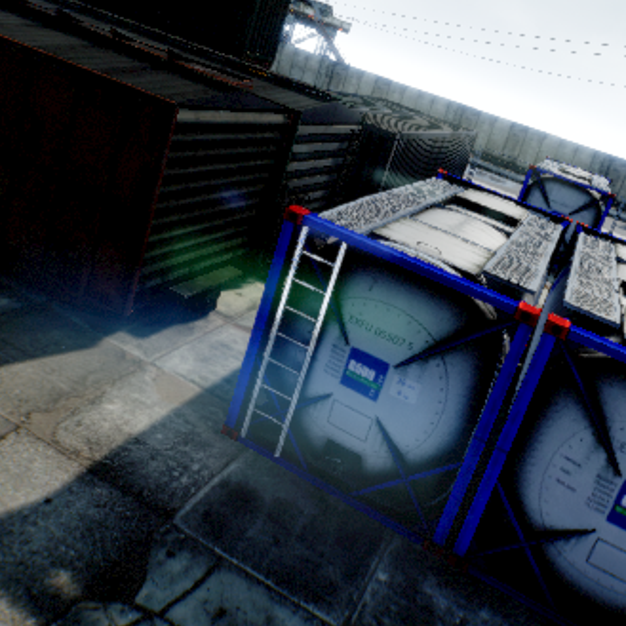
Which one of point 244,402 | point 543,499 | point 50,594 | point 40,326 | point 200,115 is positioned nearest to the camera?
point 50,594

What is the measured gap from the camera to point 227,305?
36.7 ft

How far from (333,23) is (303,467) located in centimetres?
5956

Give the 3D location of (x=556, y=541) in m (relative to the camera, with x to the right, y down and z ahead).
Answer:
(2.58, 2.34, 6.62)

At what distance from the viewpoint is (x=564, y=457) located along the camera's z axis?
6.31m

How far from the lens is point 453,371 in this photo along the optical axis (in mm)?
6631

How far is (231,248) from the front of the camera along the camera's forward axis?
11168 mm

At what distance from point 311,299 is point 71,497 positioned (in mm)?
3046

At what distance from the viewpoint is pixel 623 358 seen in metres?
5.69

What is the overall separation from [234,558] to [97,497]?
1505 mm

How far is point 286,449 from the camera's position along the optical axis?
798 cm

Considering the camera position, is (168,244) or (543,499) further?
(168,244)

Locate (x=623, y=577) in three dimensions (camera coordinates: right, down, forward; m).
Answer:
(3.15, 2.62, 6.36)

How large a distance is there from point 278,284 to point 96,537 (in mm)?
2976

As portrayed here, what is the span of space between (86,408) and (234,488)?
81.2 inches

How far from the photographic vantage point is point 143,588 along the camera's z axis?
19.7 feet

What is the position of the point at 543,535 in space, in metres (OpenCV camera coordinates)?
(2.44, 2.28, 6.64)

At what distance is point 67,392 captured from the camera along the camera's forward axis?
8.04m

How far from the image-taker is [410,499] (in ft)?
25.7

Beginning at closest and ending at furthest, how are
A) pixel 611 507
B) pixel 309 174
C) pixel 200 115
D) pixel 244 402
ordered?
1. pixel 611 507
2. pixel 244 402
3. pixel 200 115
4. pixel 309 174

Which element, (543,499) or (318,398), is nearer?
(543,499)

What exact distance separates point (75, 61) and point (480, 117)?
125 ft

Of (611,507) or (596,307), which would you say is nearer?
(611,507)
